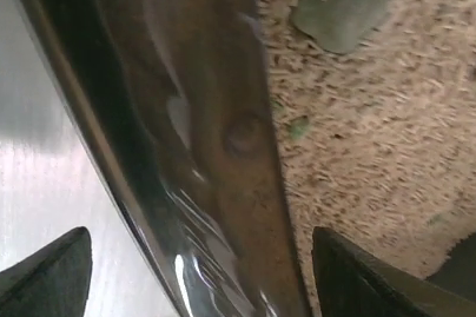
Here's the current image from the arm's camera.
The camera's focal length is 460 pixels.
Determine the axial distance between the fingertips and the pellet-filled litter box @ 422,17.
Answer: Around 6.2 cm.
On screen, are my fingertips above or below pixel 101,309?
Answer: Above.
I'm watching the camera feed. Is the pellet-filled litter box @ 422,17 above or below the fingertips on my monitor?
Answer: Above.
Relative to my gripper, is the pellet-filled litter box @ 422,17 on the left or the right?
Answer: Right.
